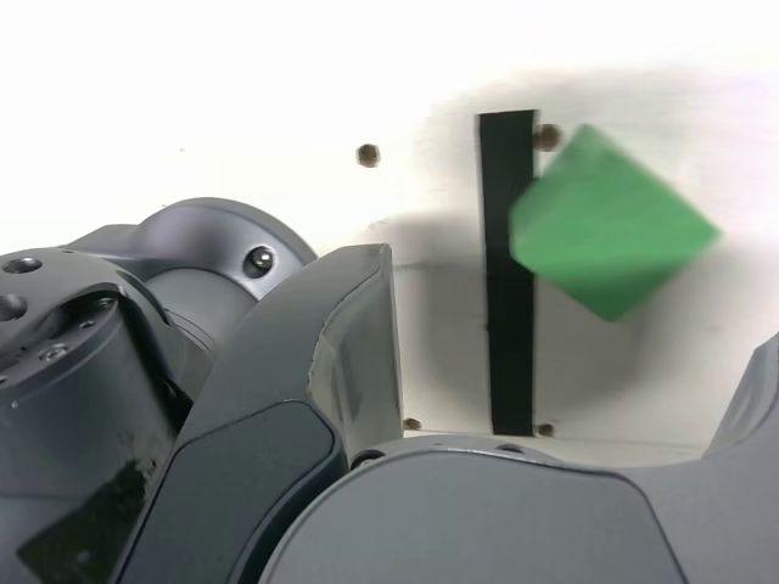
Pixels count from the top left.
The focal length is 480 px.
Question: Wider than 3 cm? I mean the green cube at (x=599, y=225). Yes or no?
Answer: yes

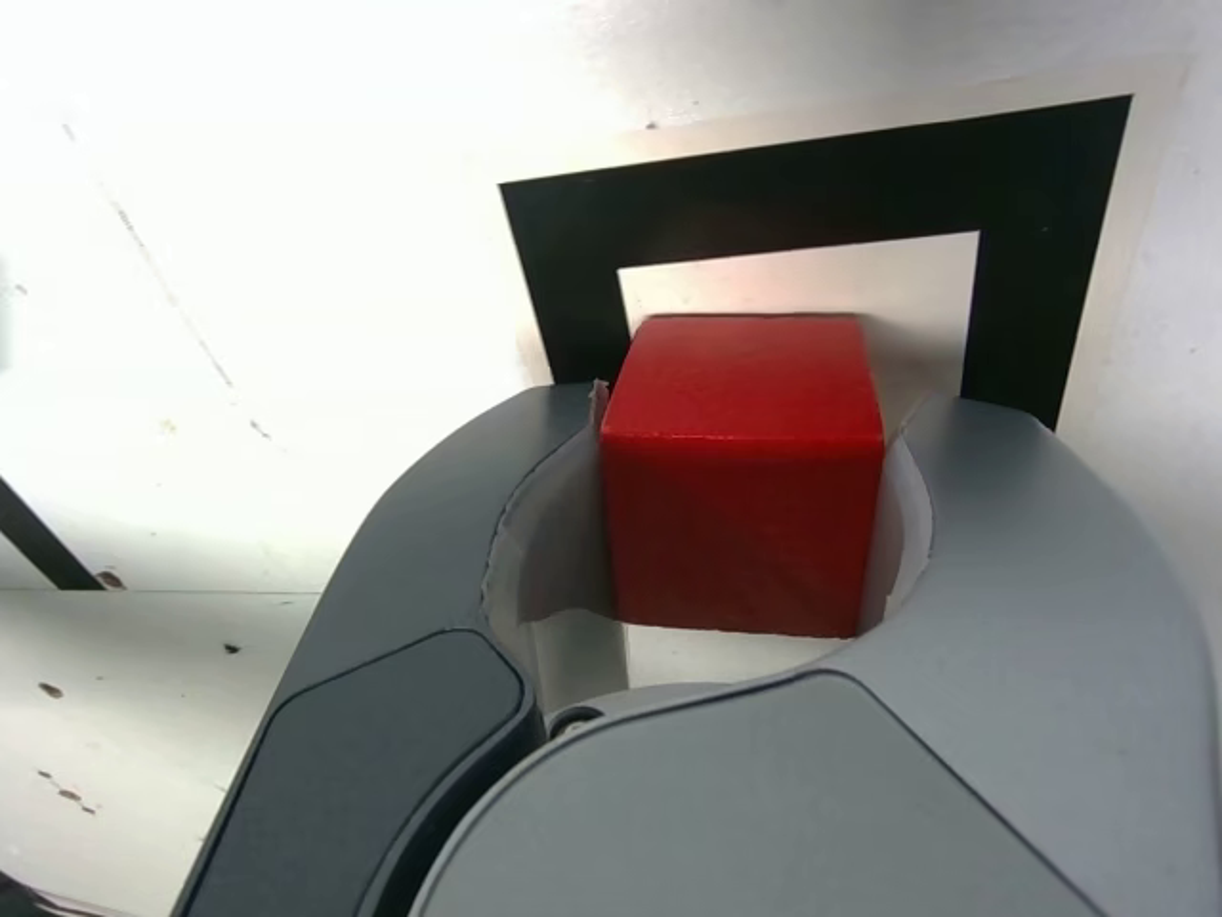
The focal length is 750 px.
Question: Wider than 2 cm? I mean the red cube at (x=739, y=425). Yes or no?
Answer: yes

